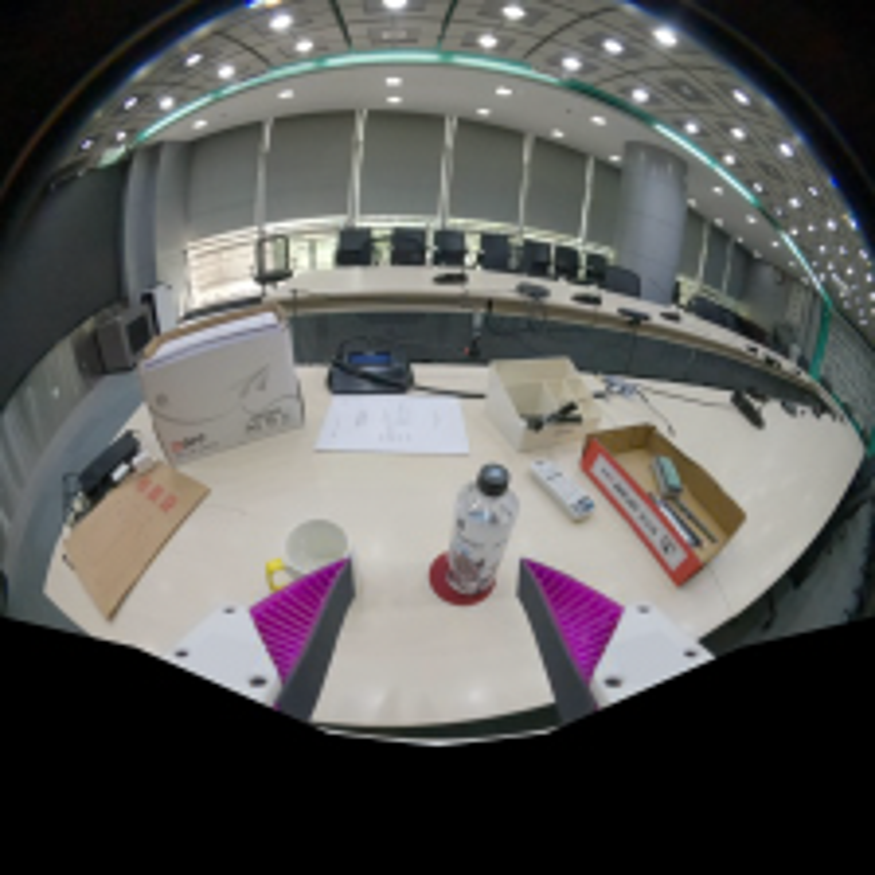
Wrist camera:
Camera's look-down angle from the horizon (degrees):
37
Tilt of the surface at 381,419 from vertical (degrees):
89
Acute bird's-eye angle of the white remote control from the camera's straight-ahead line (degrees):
28
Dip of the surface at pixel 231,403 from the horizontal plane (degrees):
88
